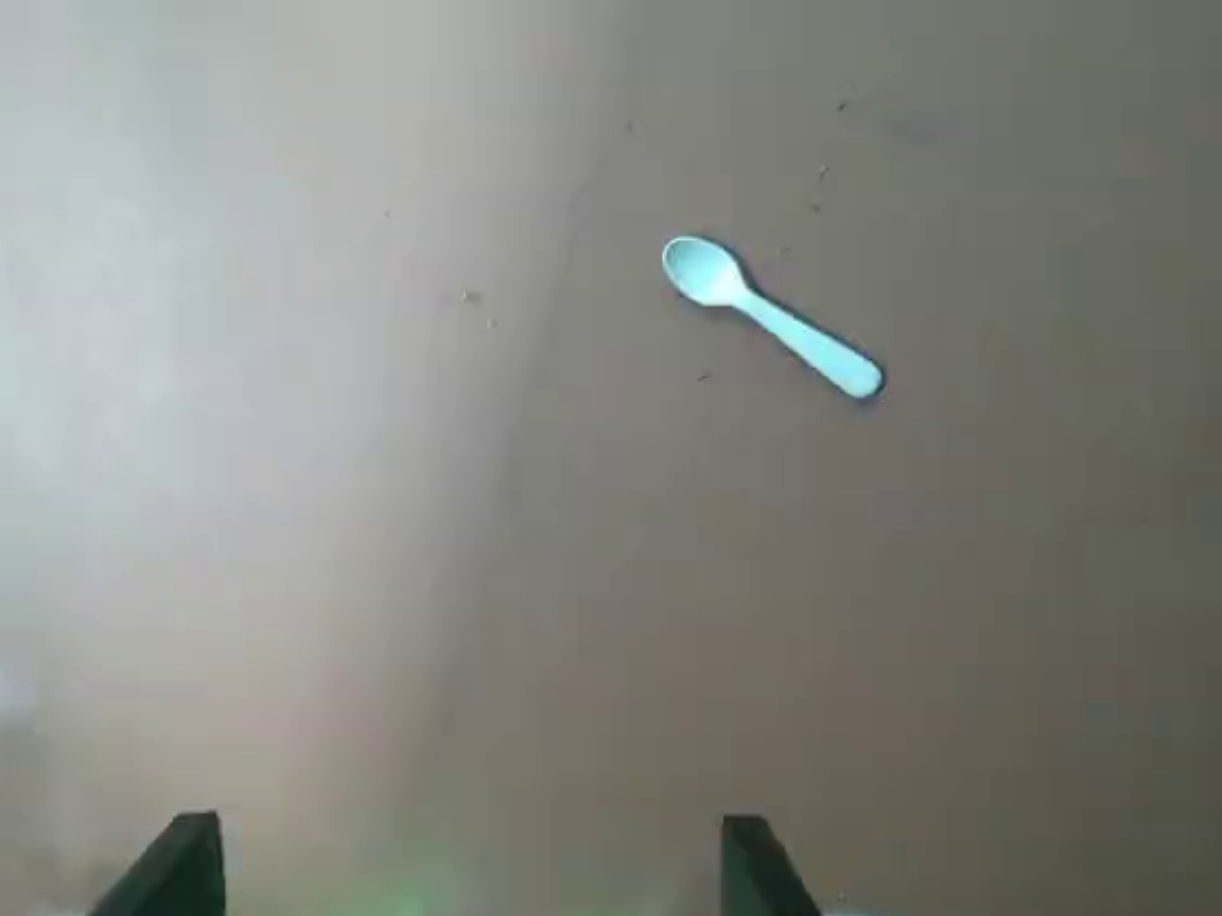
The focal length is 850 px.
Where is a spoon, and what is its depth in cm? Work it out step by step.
Pixel: (705, 272)
Edges: (665, 248), (882, 379)
Size in pixels = sqrt((882 - 665)**2 + (379 - 248)**2) = 253 px
True size ~ 15.7 cm
Depth = focal length * true size / size in pixels = 850 * 15.7 / 253 = 52.7 cm
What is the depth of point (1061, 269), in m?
0.493
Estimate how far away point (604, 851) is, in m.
0.657
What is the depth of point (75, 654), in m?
0.657
